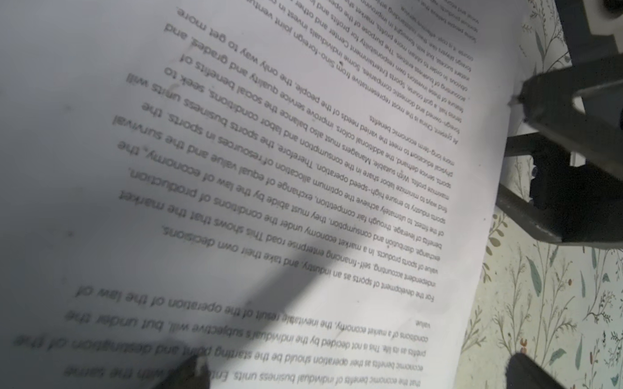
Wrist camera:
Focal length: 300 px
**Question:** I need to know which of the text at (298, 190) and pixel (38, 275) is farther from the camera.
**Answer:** text at (298, 190)

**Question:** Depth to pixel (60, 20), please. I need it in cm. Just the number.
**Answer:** 9.5

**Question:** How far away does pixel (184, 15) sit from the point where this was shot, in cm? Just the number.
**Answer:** 11.0

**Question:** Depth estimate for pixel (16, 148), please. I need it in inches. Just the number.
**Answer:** 3.5

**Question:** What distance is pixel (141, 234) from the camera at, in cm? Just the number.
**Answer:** 9.9

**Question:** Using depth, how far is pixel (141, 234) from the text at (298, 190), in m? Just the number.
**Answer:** 0.053

